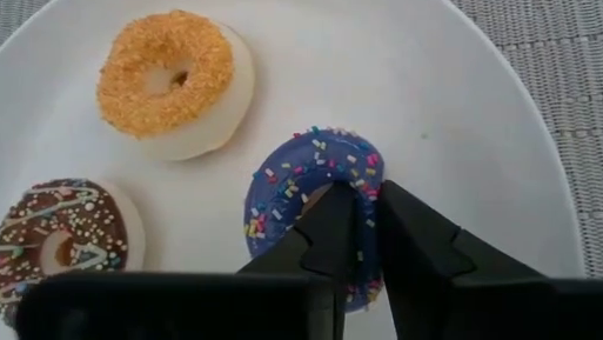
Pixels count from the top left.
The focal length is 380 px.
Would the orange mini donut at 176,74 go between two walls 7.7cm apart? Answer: Yes.
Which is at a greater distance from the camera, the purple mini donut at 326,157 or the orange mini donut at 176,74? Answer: The orange mini donut.
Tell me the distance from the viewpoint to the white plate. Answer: 13.2cm.
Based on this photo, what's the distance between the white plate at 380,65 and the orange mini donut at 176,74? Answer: 6.9cm.
